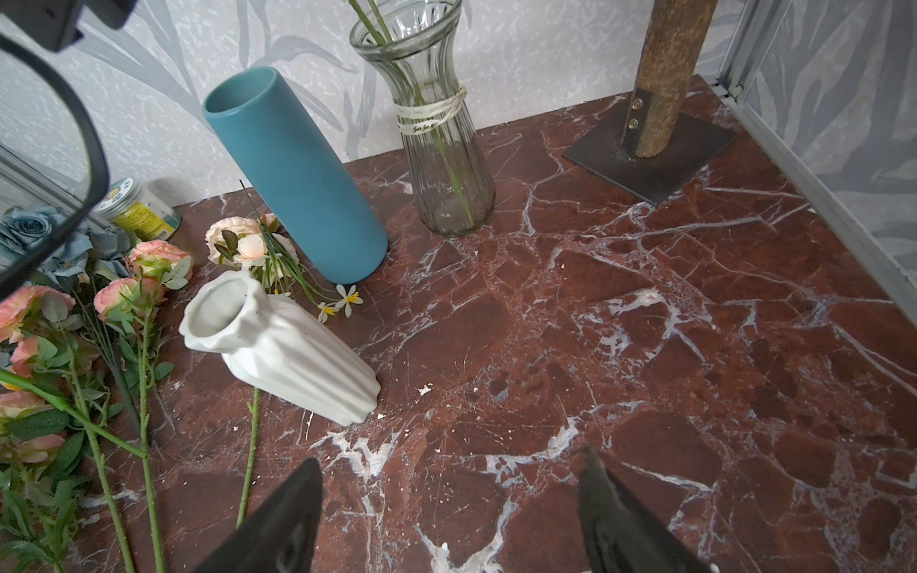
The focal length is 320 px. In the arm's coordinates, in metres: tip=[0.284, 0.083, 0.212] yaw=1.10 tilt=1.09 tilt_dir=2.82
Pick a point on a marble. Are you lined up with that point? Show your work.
Marble: at (689, 335)
Going straight down, the gripper lands at: (517, 508)
Gap right in the image ≈ 0.169 m
Gap up in the image ≈ 0.125 m
Image right, in the arm's axes = (cos(yaw), sin(yaw)) = (cos(1.10), sin(1.10)) = (0.454, 0.891)
Image up, in the arm's axes = (-sin(yaw), cos(yaw)) = (-0.891, 0.454)
Move = gap right × image right + gap up × image up = 0.169 × (0.454, 0.891) + 0.125 × (-0.891, 0.454) = (-0.035, 0.207) m
Target = tip + move = (0.284, 0.083) + (-0.035, 0.207) = (0.249, 0.290) m
Length of the move = √((-0.035)² + 0.207²) = 0.210 m
Lined up (within 0.02 m)? 0.210 ≥ 0.02, so no
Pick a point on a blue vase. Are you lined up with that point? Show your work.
Blue vase: at (262, 124)
Going straight down, the gripper lands at: (517, 508)
Gap right in the image ≈ -0.160 m
Gap up in the image ≈ 0.239 m
Image right, in the arm's axes = (cos(yaw), sin(yaw)) = (cos(1.10), sin(1.10)) = (0.454, 0.891)
Image up, in the arm's axes = (-sin(yaw), cos(yaw)) = (-0.891, 0.454)
Move = gap right × image right + gap up × image up = -0.160 × (0.454, 0.891) + 0.239 × (-0.891, 0.454) = (-0.286, -0.034) m
Target = tip + move = (0.284, 0.083) + (-0.286, -0.034) = (-0.002, 0.049) m
Length of the move = √((-0.286)² + (-0.034)²) = 0.288 m
Lined up (within 0.02 m)? 0.288 ≥ 0.02, so no
